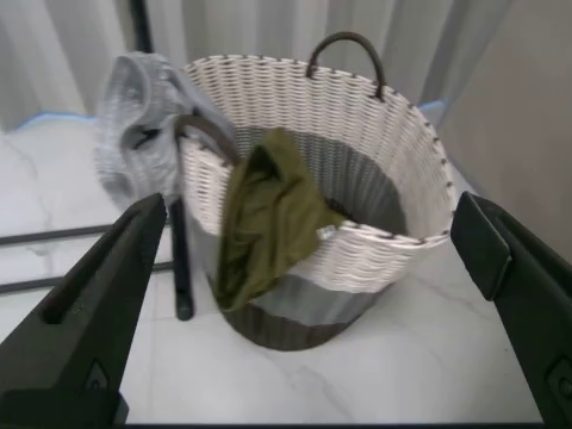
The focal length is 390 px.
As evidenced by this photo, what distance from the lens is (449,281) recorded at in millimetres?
957

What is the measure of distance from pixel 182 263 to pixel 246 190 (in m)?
0.519

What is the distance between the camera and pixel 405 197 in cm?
63.8

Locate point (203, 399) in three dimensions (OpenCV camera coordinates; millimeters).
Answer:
(-156, 346, 713)

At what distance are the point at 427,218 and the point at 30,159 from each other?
1139mm

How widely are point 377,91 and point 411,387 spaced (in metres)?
0.573

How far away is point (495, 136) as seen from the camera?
1112 mm

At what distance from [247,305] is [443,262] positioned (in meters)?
0.566

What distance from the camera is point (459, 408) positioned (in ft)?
2.448

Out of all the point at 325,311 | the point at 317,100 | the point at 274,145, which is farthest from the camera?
the point at 317,100

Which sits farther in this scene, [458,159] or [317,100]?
[458,159]

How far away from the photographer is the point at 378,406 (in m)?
0.735

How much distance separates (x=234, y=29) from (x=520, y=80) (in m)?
0.835

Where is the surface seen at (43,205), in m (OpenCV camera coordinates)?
(-0.648, -0.024, 1.007)

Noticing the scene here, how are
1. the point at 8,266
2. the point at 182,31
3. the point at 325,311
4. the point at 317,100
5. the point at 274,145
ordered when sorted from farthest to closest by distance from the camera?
the point at 182,31, the point at 8,266, the point at 317,100, the point at 325,311, the point at 274,145

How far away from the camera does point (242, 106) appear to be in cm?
77.1

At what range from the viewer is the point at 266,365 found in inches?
30.37

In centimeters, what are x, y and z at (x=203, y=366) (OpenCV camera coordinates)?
(-16.5, 30.0, 75.8)

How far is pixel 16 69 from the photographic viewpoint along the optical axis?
3.776ft

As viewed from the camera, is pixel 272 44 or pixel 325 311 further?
pixel 272 44

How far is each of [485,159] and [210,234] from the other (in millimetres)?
926

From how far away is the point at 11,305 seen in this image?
802mm

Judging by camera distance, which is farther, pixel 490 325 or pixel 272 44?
pixel 272 44
